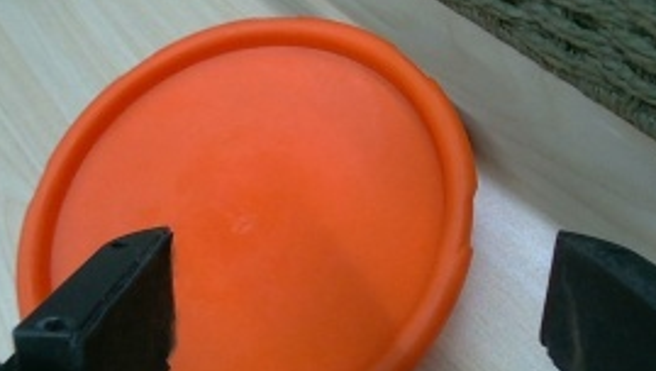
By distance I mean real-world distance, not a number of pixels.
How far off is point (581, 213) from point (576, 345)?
0.08 metres

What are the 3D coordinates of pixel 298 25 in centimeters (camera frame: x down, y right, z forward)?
(-5.7, -1.1, 19.4)

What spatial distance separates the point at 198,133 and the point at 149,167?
0.02 metres

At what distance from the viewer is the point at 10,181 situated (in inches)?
8.68

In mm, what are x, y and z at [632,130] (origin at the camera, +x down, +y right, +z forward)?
(-17, 95, 170)

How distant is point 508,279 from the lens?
157mm

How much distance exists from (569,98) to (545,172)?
2.9cm

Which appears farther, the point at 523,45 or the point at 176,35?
the point at 176,35

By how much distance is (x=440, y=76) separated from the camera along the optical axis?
0.642 feet

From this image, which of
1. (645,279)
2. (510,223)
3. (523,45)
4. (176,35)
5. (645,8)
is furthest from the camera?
(176,35)

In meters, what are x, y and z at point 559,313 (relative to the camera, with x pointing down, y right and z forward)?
(0.022, 0.040, 0.092)

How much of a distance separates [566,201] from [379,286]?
0.06 m

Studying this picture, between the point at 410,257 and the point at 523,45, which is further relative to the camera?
the point at 523,45

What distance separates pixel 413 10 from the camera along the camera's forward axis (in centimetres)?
21.3

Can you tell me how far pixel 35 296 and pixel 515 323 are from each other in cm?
14.9

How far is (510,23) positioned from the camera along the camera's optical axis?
18.4cm

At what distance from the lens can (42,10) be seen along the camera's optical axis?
27.2 centimetres

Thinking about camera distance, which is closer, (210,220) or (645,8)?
(645,8)

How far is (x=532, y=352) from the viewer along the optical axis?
14.6 centimetres

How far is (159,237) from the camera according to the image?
0.09 metres

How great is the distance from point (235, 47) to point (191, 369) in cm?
11.7

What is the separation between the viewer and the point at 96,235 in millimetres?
184

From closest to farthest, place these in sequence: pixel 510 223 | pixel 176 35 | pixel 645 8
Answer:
pixel 645 8 → pixel 510 223 → pixel 176 35
